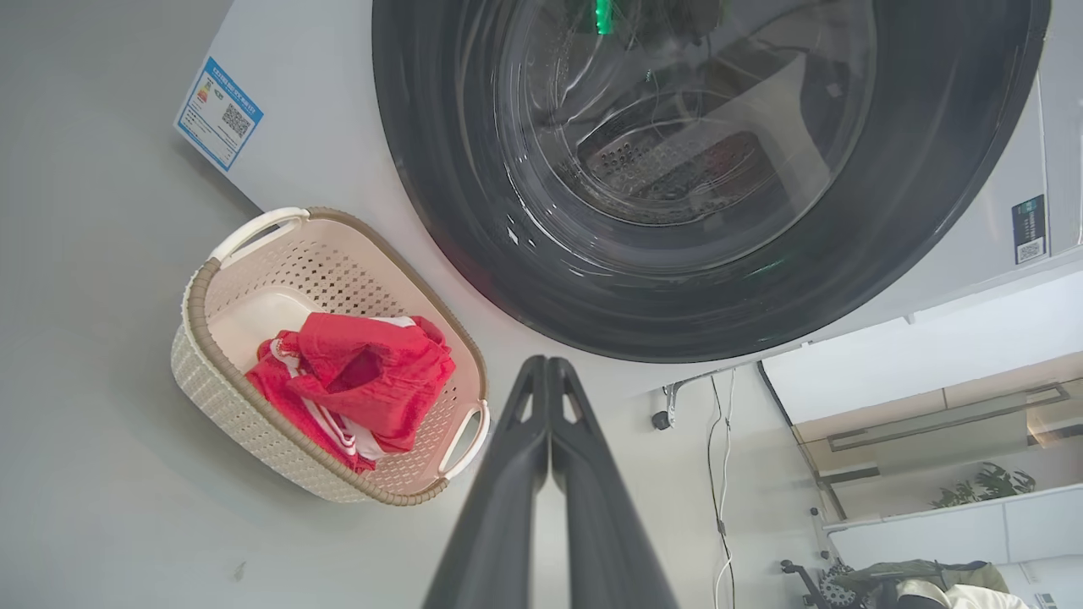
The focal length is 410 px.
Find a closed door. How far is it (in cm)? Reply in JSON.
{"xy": [441, 211], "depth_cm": 41.3}
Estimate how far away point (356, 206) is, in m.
0.459
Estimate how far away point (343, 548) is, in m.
0.468
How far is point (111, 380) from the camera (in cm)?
32.6
